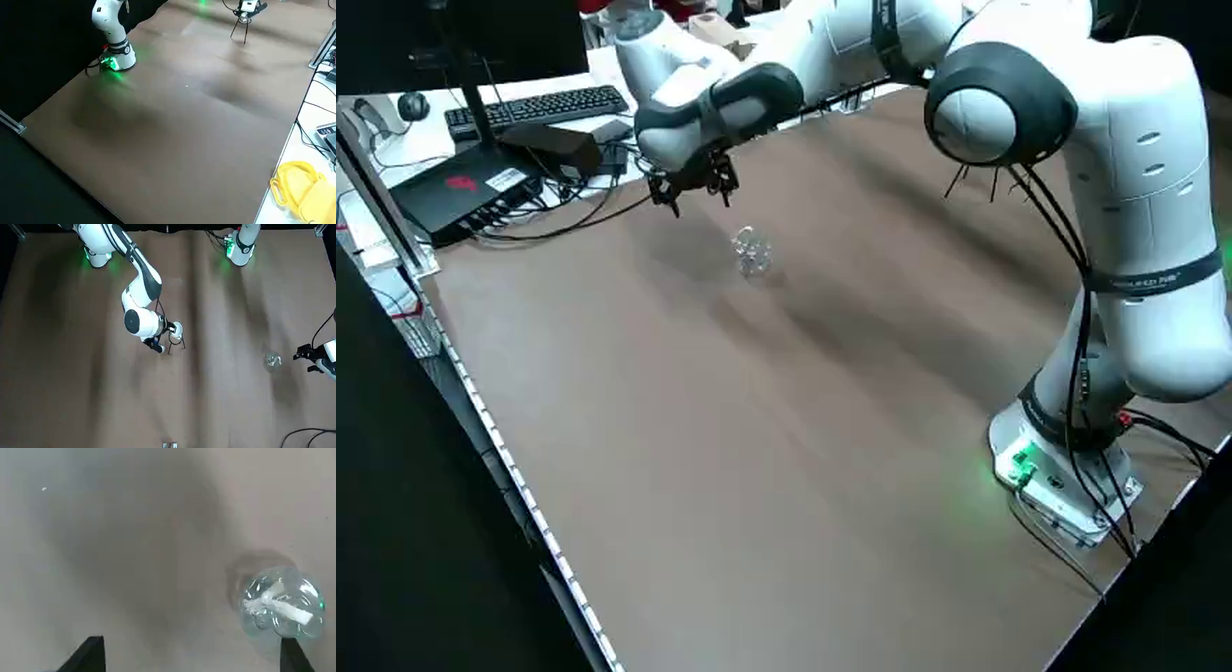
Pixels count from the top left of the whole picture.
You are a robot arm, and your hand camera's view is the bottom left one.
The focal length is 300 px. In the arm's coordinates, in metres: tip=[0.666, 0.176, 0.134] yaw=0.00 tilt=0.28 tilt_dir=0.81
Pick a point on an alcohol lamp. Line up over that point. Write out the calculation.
Alcohol lamp: at (280, 604)
Where the gripper would land: (177, 608)
Offset right in the image ~ 0.101 m
Offset up in the image ~ 0.002 m
Image right, in the arm's axes = (cos(yaw), sin(yaw)) = (cos(0.00), sin(0.00)) = (1.000, 0.000)
Image up, in the arm's axes = (-sin(yaw), cos(yaw)) = (0.000, 1.000)
Move = offset right * image right + offset up * image up = 0.101 * (1.000, 0.000) + 0.002 * (0.000, 1.000) = (0.101, 0.002) m
New position = tip + move = (0.666, 0.176) + (0.101, 0.002) = (0.767, 0.178) m
Length of the move = sqrt(0.101**2 + 0.002**2) = 0.101 m
Lined up before moving (within 0.02 m)? 0.101 >= 0.02, so no
